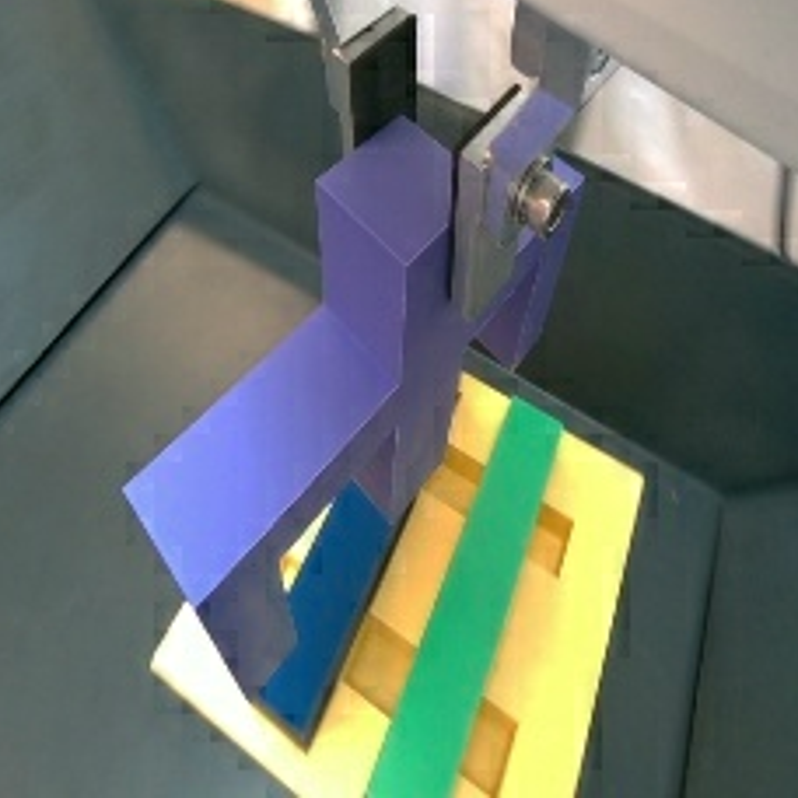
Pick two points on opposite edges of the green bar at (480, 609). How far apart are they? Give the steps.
Real span ≈ 3.7 cm
Edge pixels: (440, 596), (507, 618)
Span in the image = √((507 − 440)² + (618 − 596)²) = 71 px
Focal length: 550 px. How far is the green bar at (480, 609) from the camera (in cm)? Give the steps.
Depth = focal length × real span ÷ span in the image = 550 × 3.7 ÷ 71 = 28.7 cm
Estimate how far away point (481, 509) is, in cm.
33.0
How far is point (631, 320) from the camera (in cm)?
40.7
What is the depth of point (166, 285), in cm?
50.3
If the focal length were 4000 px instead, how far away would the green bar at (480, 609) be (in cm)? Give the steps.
Depth = focal length × real span ÷ span in the image = 4000 × 3.7 ÷ 71 = 208.5 cm
